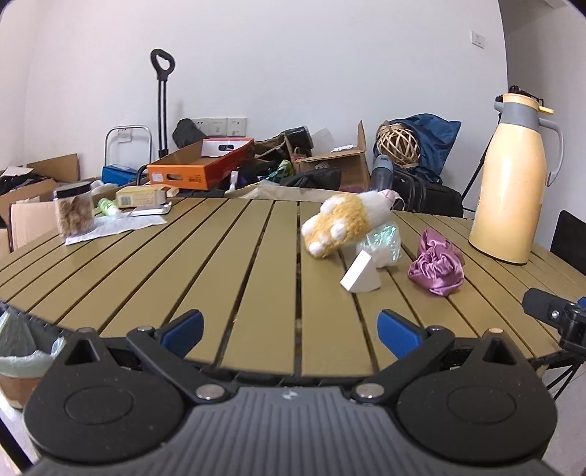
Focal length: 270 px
> In this picture, how far from the camera is the plush paw located at 342,225? In m, please.
0.317 metres
> What's the length of the vector from the plush paw located at 342,225 to the worktop located at 226,257? In m, please.
0.162 metres
> In this photo, does the worktop located at 226,257 lie less than 0.19 metres from the point the shot was taken from?
no
> I'd like to know the distance between the point at 65,328 and the point at 453,160. In m, please.
1.512 metres
> From where this photo was taken, how far away is the point at 432,350? In m, please.
0.076 metres
> What depth would a depth sensor at the camera report for the point at 74,310? In m, please.
0.215 metres
> is the camera less than 1.6 metres away from the point at 244,86
yes
